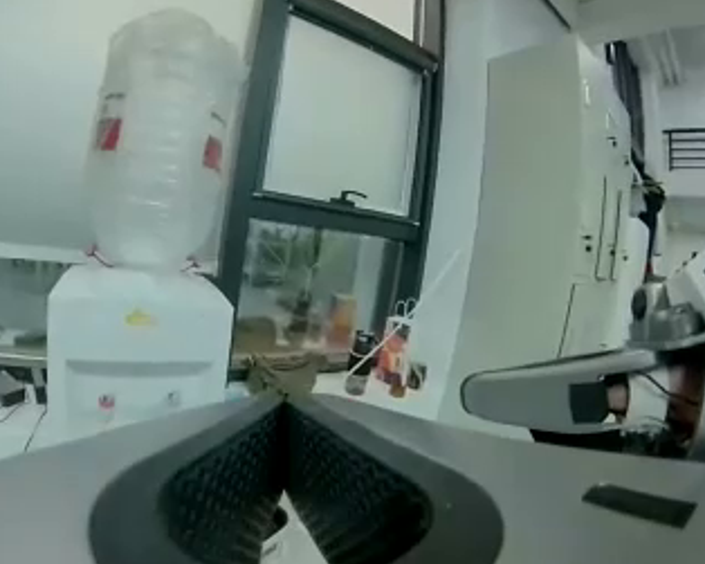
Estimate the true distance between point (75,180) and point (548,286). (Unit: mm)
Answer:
about 1661 millimetres
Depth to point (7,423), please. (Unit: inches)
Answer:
about 22.7 inches
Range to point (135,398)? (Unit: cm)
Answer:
about 51.6 centimetres
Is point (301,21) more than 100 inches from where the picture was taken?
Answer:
no
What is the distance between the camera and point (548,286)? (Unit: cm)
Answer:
about 121.7 centimetres
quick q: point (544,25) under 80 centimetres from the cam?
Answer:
no
